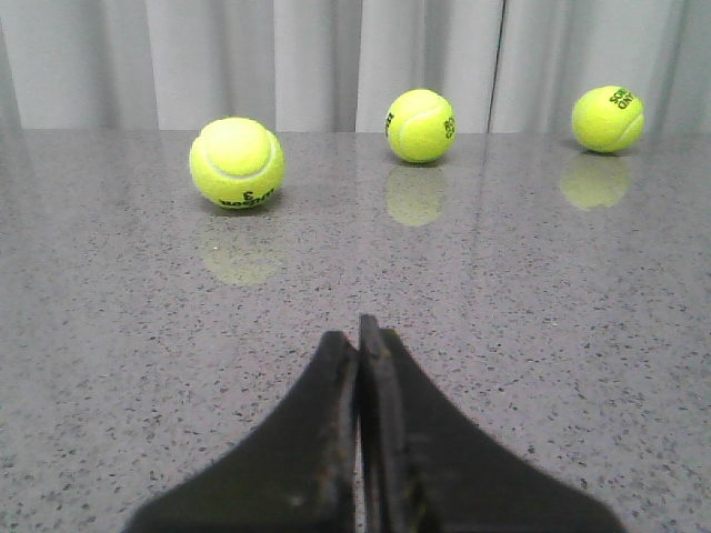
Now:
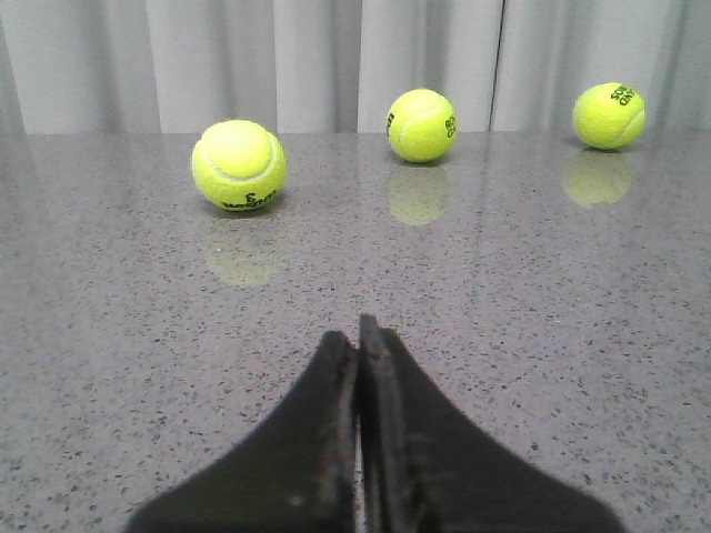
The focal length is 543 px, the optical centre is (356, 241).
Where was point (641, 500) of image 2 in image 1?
[637, 504]
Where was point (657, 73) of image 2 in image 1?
[656, 77]
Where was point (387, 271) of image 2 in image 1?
[384, 271]
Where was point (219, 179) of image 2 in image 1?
[217, 176]
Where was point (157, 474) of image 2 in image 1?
[151, 473]
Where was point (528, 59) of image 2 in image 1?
[527, 61]
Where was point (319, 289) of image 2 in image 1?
[316, 288]
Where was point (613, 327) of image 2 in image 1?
[610, 330]
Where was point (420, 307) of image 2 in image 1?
[417, 308]
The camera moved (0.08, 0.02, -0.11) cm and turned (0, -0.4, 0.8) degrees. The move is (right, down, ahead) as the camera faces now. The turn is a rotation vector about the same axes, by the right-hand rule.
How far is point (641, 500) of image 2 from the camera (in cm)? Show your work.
Same point in image 1: (637, 504)
Lens distortion: small
Without the rotation = (637, 504) rotated by (0, 0.4, -0.8) degrees = (645, 501)
Shift in x = 645 − 641 = 4 px, too small to triangulate
Depth ≈ 18.2 cm
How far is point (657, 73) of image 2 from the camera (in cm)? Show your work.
Same point in image 1: (656, 77)
Lens distortion: small
Without the rotation = (656, 77) rotated by (0, 0.4, -0.8) degrees = (659, 72)
Shift in x = 659 − 657 = 2 px, too small to triangulate
Depth ≈ 64.5 cm
